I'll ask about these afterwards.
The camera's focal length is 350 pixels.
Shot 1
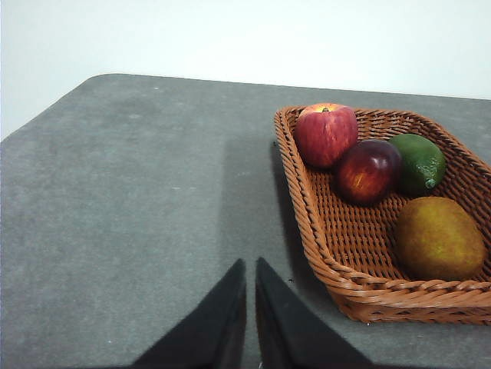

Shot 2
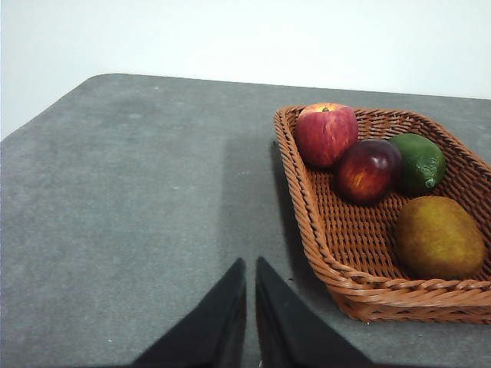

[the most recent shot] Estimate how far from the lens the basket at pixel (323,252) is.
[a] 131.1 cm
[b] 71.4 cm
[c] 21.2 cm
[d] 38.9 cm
c
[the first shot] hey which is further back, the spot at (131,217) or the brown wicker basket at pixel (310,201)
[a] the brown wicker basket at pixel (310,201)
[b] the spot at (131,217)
b
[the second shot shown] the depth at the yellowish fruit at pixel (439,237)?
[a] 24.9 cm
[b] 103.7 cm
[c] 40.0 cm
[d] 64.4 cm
a
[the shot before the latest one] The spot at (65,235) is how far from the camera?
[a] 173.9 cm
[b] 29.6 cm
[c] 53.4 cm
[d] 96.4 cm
b
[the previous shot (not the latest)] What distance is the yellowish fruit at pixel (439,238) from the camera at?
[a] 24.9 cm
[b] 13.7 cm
a
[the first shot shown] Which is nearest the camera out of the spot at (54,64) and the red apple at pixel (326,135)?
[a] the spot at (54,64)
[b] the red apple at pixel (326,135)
b
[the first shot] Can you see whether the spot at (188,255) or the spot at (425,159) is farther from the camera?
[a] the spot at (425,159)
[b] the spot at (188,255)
a
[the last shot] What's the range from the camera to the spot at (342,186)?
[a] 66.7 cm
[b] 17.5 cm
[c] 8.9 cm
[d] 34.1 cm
d
